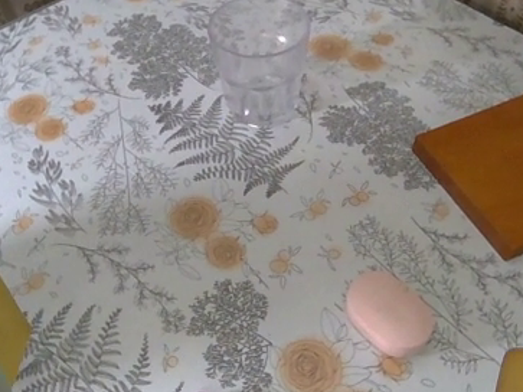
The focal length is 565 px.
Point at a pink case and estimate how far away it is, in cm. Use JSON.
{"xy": [391, 313], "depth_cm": 36.1}
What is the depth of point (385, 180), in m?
0.460
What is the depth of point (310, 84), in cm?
53.9
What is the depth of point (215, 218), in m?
0.450
